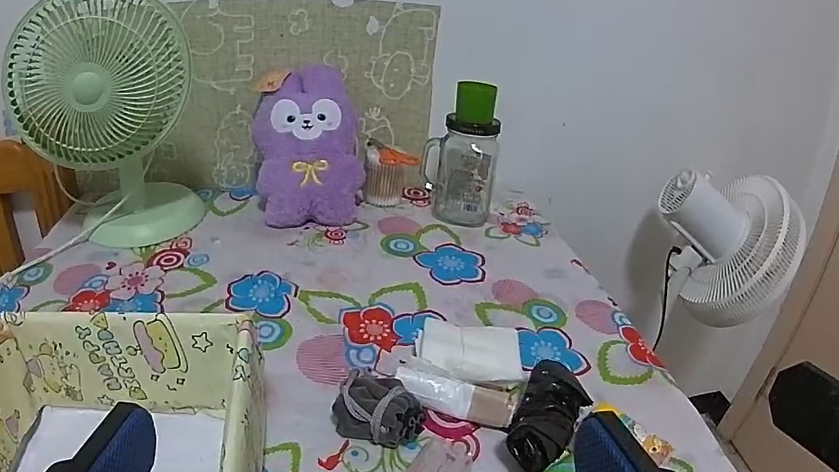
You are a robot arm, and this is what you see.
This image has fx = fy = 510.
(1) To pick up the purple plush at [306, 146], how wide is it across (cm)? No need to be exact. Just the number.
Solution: 13
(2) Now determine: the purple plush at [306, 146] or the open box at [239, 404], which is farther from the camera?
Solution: purple plush
